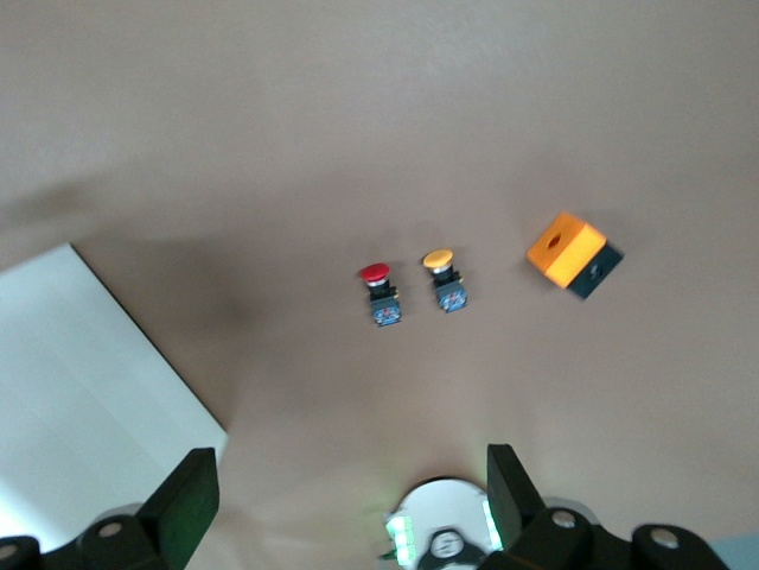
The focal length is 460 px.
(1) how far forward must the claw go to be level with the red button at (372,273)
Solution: 42.6 cm or so.
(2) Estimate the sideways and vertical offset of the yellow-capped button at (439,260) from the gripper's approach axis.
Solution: It's 8.6 cm to the right and 4.4 cm up.
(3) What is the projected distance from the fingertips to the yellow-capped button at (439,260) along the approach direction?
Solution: It's 41.6 cm.
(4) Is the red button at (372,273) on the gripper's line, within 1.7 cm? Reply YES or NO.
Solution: NO
